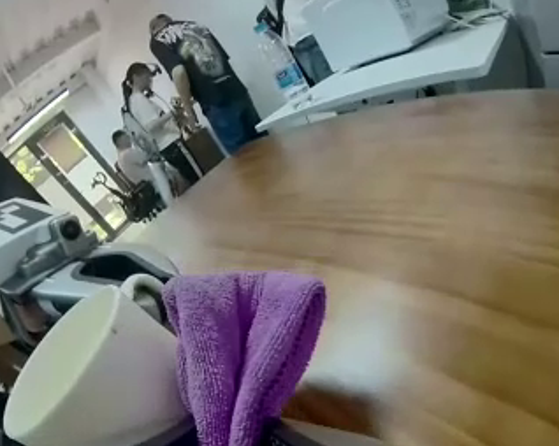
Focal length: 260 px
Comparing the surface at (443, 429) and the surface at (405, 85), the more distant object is the surface at (405, 85).
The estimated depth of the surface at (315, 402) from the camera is 11.7 centimetres.
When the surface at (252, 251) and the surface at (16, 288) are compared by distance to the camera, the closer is the surface at (16, 288).
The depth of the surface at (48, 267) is 16.2 centimetres.
